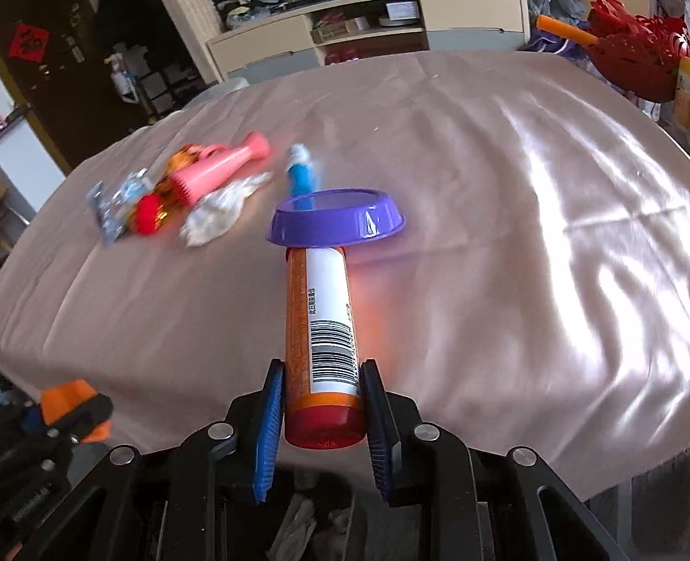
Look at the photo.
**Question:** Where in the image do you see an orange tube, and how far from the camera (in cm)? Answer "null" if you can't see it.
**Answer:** x=321, y=324, 11.8cm

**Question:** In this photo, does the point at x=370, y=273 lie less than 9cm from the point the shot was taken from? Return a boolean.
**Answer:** false

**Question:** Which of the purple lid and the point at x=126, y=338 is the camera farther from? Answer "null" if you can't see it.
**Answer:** point at x=126, y=338

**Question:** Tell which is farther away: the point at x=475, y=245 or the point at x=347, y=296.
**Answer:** point at x=475, y=245

